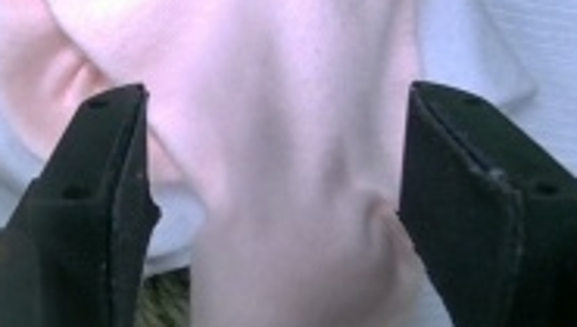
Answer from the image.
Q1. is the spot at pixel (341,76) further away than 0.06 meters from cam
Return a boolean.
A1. true

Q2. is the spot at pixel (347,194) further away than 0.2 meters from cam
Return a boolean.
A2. false

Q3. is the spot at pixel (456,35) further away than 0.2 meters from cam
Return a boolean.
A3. false

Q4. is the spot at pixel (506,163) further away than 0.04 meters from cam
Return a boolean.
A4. true

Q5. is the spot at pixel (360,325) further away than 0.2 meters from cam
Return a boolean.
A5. false

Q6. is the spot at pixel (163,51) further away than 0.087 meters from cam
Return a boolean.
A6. true

